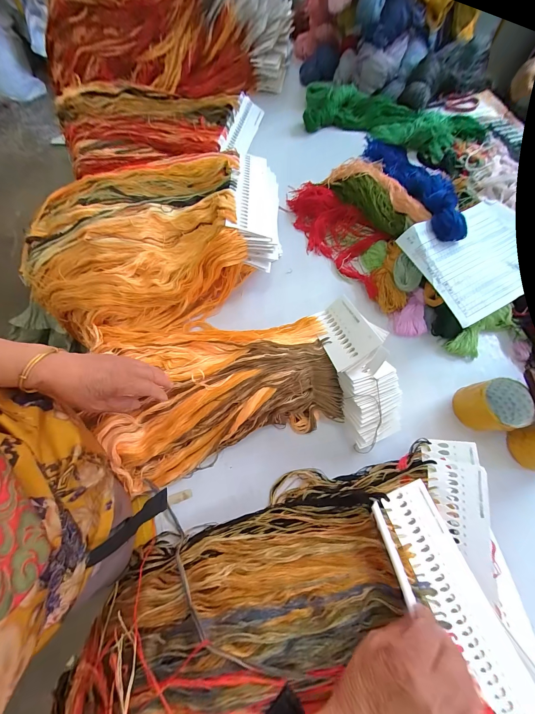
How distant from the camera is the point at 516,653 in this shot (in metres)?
0.322

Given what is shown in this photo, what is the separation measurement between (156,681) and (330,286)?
2.144ft

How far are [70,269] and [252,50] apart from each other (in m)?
0.807

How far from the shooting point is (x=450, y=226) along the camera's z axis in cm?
47.4

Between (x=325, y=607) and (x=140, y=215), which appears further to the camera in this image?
(x=140, y=215)

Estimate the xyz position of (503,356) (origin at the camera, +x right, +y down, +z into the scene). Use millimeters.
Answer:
(481, -1, 548)

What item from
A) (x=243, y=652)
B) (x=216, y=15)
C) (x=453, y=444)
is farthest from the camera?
(x=216, y=15)

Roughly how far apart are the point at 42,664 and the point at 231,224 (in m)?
1.470

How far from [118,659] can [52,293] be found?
595mm

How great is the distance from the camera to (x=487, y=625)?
0.328m

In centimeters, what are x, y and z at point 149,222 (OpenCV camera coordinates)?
(-23.6, -27.0, 53.9)

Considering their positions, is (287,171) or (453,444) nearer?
(453,444)

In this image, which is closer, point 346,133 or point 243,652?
point 243,652

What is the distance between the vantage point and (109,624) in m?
0.361

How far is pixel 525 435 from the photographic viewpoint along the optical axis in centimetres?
45.4

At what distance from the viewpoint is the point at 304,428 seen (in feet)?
1.593

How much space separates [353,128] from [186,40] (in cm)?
50.6

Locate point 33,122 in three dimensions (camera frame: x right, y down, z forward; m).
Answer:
(-1.559, -1.565, 1.797)

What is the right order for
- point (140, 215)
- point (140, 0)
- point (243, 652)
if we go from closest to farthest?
1. point (243, 652)
2. point (140, 215)
3. point (140, 0)

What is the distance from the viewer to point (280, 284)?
23.80 inches

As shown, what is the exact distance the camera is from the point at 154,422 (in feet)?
1.408

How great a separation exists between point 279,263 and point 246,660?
0.642 meters

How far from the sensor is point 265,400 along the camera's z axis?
429mm
